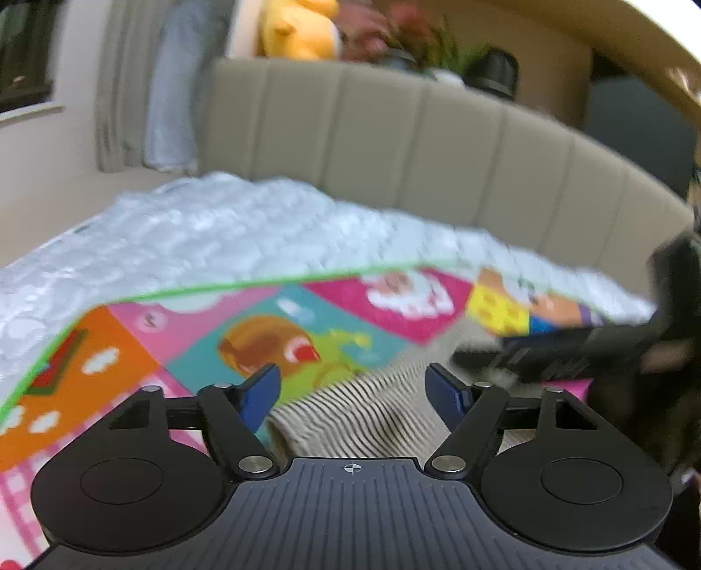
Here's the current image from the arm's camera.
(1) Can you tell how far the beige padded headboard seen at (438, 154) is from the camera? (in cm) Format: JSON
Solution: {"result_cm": 67}
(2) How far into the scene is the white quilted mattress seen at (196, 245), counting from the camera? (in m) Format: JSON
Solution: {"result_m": 0.44}
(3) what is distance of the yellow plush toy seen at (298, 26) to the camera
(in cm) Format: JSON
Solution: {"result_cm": 67}
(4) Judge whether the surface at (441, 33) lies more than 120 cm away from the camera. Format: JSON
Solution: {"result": false}
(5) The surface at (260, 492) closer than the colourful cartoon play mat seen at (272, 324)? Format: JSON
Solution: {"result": true}
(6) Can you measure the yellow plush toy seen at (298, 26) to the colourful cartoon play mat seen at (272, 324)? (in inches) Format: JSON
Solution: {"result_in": 33}
